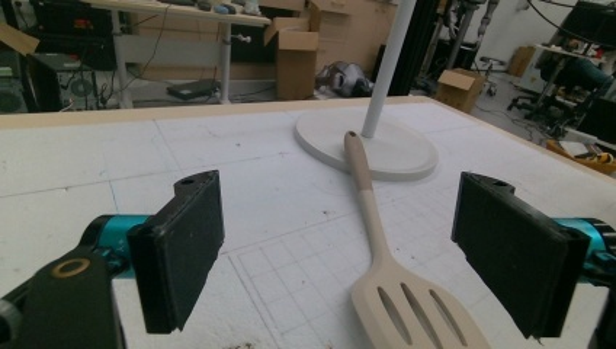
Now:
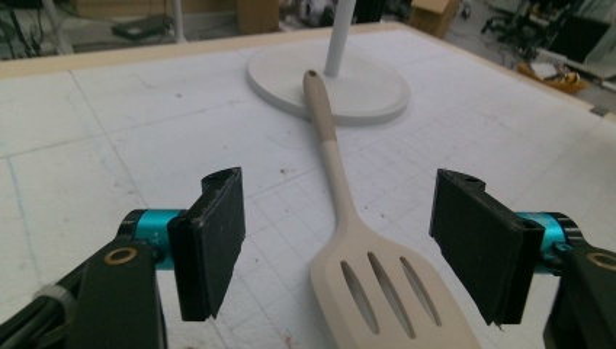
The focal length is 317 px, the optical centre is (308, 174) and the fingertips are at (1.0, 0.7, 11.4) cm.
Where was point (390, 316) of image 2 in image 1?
[421, 334]
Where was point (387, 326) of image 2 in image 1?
[418, 340]
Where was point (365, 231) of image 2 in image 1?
[397, 267]
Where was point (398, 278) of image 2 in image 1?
[428, 306]
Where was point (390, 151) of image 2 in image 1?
[419, 205]
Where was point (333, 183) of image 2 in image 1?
[369, 226]
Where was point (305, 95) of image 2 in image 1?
[346, 151]
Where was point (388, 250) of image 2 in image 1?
[418, 284]
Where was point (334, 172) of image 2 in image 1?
[370, 216]
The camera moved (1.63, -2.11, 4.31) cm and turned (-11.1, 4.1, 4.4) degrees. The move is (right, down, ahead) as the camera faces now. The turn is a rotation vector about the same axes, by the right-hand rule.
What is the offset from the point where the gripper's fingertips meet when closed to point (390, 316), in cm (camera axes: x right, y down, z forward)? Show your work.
Same point in image 1: (421, 334)
Lens distortion: small
Without the rotation = (421, 334) rotated by (11.1, -4.1, -4.4) degrees = (398, 253)
Parallax in y = 253 − 316 = -63 px
Pixels from centre = 253 − 174 = 79 px
Depth = (focal length × move down − pixels from centre × move ahead) / parallax = (317 × (-2.11) − 79 × 4.31) / (-63) = (-668.87 − 340.49) / (-63) = -1009.36 / (-63) = 16.0 cm
Right of the camera = (x − centre x) × depth / focal length = (390 − 308) × 16.0 / 317 = 4.1 cm
Down from the camera = (y − centre y) × depth / focal length = (316 − 174) × 16.0 / 317 = 7.2 cm
Offset = (right, down, depth) − fingertips = (4.1, 7.2, 16.0) − (1.0, 0.7, 11.4) = (3.1, 6.5, 4.6) cm
Would the fingertips close on that exact spot? no
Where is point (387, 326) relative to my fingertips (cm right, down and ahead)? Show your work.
Same point in image 1: (418, 340)
Lens distortion: small
Without the rotation = (418, 340) rotated by (11.1, -4.1, -4.4) degrees = (395, 259)
Parallax in y = 259 − 326 = -67 px
Pixels from centre = 259 − 174 = 85 px
Depth = (focal length × move down − pixels from centre × move ahead) / parallax = (317 × (-2.11) − 85 × 4.31) / (-67) = (-668.87 − 366.35) / (-67) = -1035.22 / (-67) = 15.5 cm
Right of the camera = (x − centre x) × depth / focal length = (387 − 308) × 15.5 / 317 = 3.9 cm
Down from the camera = (y − centre y) × depth / focal length = (326 − 174) × 15.5 / 317 = 7.4 cm
Offset = (right, down, depth) − fingertips = (3.9, 7.4, 15.5) − (1.0, 0.7, 11.4) = (2.9, 6.7, 4.1) cm
Would the fingertips close on that exact spot? no
